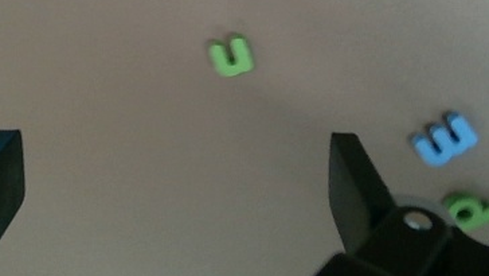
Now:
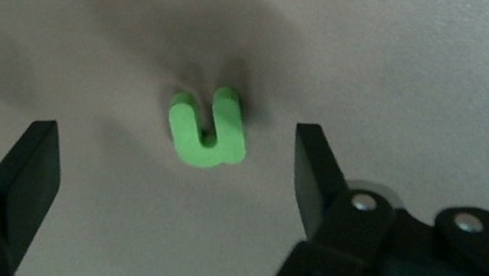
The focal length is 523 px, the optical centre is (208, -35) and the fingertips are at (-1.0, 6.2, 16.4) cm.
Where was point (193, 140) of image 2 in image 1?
[224, 63]
